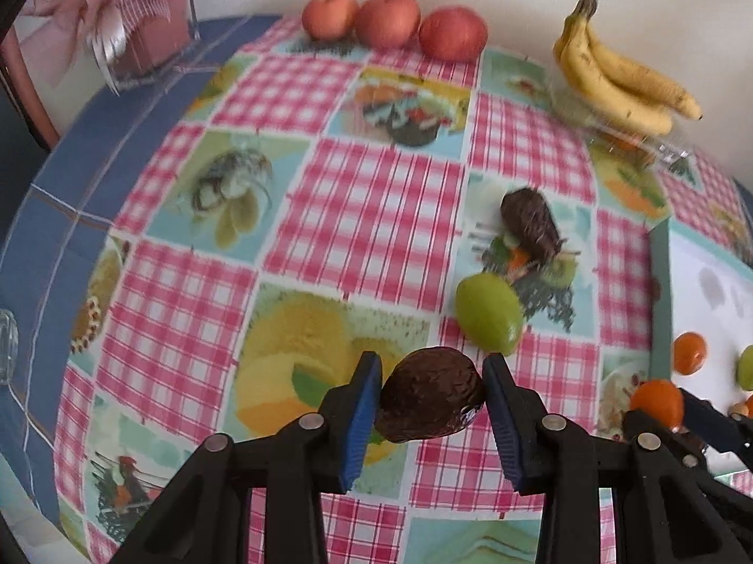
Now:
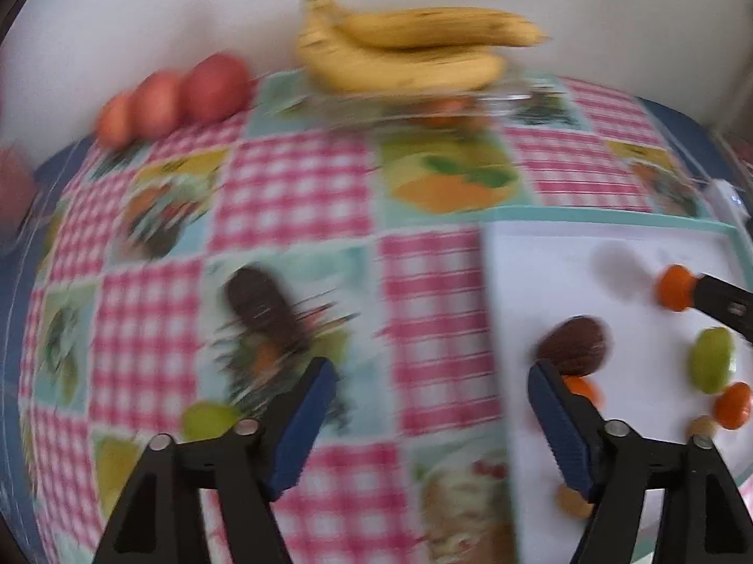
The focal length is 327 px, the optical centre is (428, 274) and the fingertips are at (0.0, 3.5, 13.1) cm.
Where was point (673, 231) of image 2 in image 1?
[742, 280]
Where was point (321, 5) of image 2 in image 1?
[586, 27]
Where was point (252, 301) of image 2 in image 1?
[537, 215]
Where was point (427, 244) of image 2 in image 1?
[622, 225]
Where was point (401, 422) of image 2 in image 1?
[601, 333]
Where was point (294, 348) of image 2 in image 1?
[542, 260]
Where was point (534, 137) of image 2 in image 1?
[672, 182]
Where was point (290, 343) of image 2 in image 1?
[544, 256]
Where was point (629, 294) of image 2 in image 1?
[715, 306]
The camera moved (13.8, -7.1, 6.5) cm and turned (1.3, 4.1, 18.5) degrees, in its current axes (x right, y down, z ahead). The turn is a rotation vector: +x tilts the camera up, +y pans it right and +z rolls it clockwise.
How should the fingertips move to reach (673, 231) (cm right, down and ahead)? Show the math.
Same point in image 1: (742, 280)
Lens distortion: too large to triangulate
Depth ≈ 21.9 cm
Right of the camera ≈ 20.9 cm
Down from the camera ≈ -3.6 cm
From the fingertips = (right, down, depth) - fingertips = (20.9, -3.6, 21.9) - (0.0, 3.5, 13.1) = (20.9, -7.1, 8.8) cm
Between the fingers? no
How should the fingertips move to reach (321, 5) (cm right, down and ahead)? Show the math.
Same point in image 1: (586, 27)
Lens distortion: too large to triangulate
Depth ≈ 17.6 cm
Right of the camera ≈ -8.2 cm
Down from the camera ≈ -20.7 cm
From the fingertips = (right, down, depth) - fingertips = (-8.2, -20.7, 17.6) - (0.0, 3.5, 13.1) = (-8.2, -24.2, 4.5) cm
Between the fingers? no
